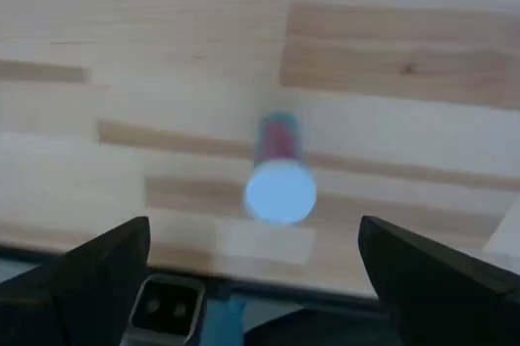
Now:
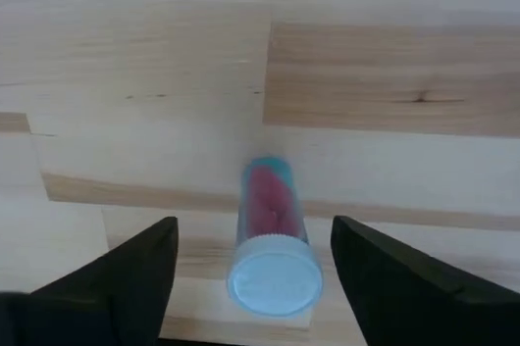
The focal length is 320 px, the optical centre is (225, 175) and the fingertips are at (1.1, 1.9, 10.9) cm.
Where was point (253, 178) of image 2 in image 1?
[267, 129]
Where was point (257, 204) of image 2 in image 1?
[268, 150]
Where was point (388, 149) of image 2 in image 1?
[379, 111]
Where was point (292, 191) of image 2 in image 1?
[299, 142]
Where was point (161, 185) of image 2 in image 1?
[191, 134]
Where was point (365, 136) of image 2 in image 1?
[361, 99]
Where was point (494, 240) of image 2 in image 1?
[462, 195]
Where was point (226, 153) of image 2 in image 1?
[246, 109]
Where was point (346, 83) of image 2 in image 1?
[348, 54]
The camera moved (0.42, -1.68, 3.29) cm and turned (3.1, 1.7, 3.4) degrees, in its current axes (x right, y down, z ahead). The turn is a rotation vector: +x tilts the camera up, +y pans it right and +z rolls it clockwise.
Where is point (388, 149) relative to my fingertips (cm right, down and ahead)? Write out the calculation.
Same point in image 1: (379, 111)
Lens distortion: small
Without the rotation = (379, 111) rotated by (-3.1, -1.7, -3.4) degrees = (363, 121)
Parallax in y = 121 - 149 = -28 px
Pixels from centre = 121 - 175 = -54 px
Depth = (focal length * move down - pixels from centre * move ahead) / parallax = (320 * (-1.68) - (-54) * 3.29) / (-28) = (-537.6 - (-177.66)) / (-28) = -359.94 / (-28) = 12.9 cm
Right of the camera = (x - centre x) * depth / focal length = (388 - 225) * 12.9 / 320 = 6.6 cm
Down from the camera = (y - centre y) * depth / focal length = (149 - 175) * 12.9 / 320 = -1.0 cm
Offset = (right, down, depth) - fingertips = (6.6, -1.0, 12.9) - (1.1, 1.9, 10.9) = (5.5, -2.9, 2.0) cm
Is that point where the fingertips would close? no
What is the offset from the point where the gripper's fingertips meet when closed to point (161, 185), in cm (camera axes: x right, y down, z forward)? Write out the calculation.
Same point in image 1: (191, 134)
Lens distortion: small
Without the rotation = (191, 134) rotated by (-3.1, -1.7, -3.4) degrees = (180, 154)
Parallax in y = 154 - 185 = -31 px
Pixels from centre = 154 - 175 = -21 px
Depth = (focal length * move down - pixels from centre * move ahead) / parallax = (320 * (-1.68) - (-21) * 3.29) / (-31) = (-537.6 - (-69.09)) / (-31) = -468.51 / (-31) = 15.1 cm
Right of the camera = (x - centre x) * depth / focal length = (161 - 225) * 15.1 / 320 = -3.0 cm
Down from the camera = (y - centre y) * depth / focal length = (185 - 175) * 15.1 / 320 = 0.5 cm
Offset = (right, down, depth) - fingertips = (-3.0, 0.5, 15.1) - (1.1, 1.9, 10.9) = (-4.1, -1.4, 4.2) cm
Is that point where the fingertips would close? no
